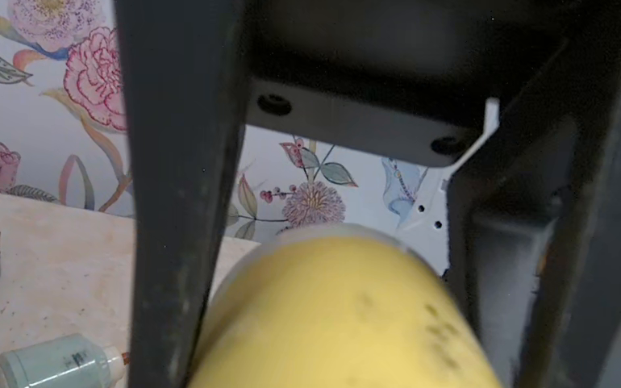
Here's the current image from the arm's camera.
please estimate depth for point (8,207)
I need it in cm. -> About 66.8 centimeters.
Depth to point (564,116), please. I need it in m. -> About 0.081 meters.
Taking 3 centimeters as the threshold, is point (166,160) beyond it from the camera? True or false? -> True.
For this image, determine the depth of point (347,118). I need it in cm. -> About 11.3 centimeters.
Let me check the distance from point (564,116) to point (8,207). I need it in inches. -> About 28.4 inches.
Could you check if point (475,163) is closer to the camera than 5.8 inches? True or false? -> True.
